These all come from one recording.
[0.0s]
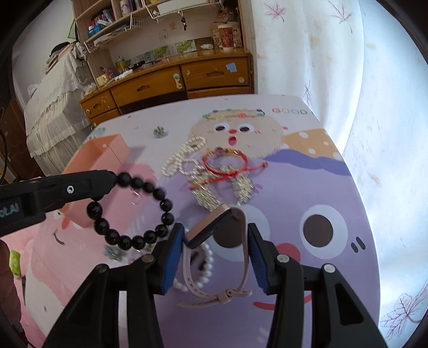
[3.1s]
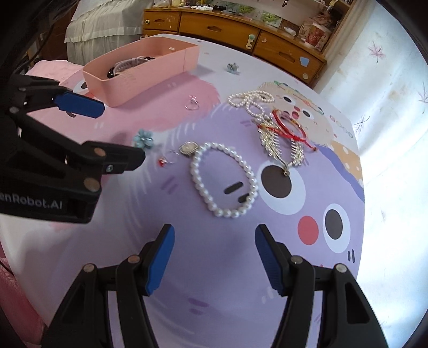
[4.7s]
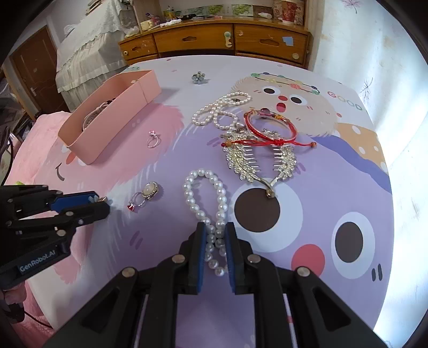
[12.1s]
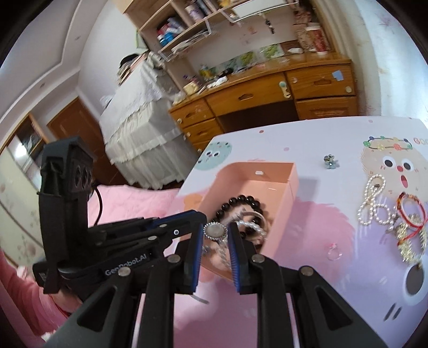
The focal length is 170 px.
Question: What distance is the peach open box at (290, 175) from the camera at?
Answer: 20.1cm

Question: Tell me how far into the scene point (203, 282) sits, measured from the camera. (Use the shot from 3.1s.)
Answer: 11.7cm

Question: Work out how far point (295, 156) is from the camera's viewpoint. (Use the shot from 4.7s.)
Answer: 15.7cm

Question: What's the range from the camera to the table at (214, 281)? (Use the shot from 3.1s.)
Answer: 11.9cm

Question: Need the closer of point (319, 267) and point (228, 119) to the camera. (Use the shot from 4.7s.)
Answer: point (319, 267)

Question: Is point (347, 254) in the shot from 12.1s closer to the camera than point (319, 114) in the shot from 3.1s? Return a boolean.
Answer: true

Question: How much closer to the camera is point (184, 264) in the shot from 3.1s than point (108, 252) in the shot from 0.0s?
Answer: 5.0cm

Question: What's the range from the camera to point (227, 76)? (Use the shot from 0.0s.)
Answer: 68.3cm

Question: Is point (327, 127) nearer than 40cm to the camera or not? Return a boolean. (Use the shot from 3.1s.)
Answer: true

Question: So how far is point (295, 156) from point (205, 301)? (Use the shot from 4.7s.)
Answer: 16.1cm

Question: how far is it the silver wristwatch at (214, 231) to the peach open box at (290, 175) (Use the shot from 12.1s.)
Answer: 13.1cm

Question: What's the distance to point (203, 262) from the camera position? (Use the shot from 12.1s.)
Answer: 22.6cm

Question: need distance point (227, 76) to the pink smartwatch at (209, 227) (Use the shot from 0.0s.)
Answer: 80.5cm

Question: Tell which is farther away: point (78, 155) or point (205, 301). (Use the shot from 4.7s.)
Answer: point (78, 155)

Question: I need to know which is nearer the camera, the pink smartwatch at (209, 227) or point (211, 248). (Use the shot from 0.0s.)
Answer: the pink smartwatch at (209, 227)

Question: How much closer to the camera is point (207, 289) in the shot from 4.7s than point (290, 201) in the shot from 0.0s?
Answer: 7.2cm

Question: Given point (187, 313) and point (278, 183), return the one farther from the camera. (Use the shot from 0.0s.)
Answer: point (278, 183)

